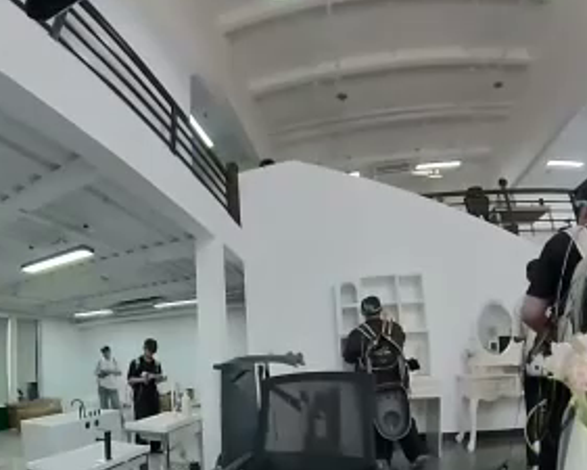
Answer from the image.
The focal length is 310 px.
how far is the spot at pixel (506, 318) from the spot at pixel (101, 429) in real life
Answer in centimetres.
Around 602.2cm.
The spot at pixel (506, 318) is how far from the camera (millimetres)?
Close to 3673mm.
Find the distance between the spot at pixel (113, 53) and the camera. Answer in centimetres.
Maybe 243.6cm.
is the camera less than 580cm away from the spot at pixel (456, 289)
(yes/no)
Yes
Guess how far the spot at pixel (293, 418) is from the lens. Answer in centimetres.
Depth: 115.8cm.
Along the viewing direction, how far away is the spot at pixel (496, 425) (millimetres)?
It's roughly 3244mm from the lens.
